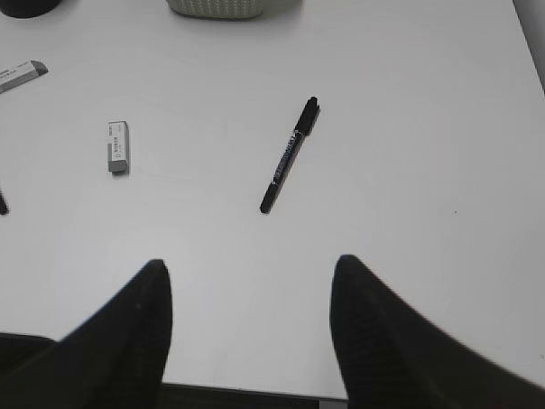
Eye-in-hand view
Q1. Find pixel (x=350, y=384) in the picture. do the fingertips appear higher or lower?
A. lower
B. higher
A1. B

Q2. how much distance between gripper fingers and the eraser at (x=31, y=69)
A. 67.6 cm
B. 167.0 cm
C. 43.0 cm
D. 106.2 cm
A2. C

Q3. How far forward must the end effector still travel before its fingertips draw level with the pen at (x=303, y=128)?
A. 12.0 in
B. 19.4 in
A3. A

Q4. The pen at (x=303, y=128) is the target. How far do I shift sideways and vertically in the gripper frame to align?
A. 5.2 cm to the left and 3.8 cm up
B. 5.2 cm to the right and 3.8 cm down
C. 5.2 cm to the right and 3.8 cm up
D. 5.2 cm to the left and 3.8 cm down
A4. B

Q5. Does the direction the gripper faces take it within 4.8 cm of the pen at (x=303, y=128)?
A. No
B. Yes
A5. A

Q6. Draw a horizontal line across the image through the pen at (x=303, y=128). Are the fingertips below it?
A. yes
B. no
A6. A

